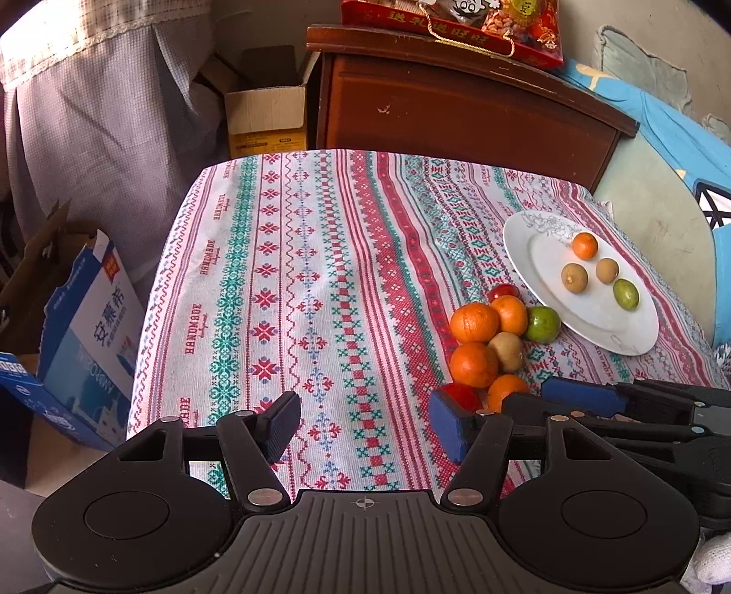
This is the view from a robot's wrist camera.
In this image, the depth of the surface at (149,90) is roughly 12in.
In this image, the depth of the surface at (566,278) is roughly 11in.
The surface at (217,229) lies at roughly 11in from the camera.
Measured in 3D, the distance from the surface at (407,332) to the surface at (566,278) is 7in.
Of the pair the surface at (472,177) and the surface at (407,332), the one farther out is the surface at (472,177).
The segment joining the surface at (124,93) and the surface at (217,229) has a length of 11in.
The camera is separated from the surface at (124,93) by 11in.
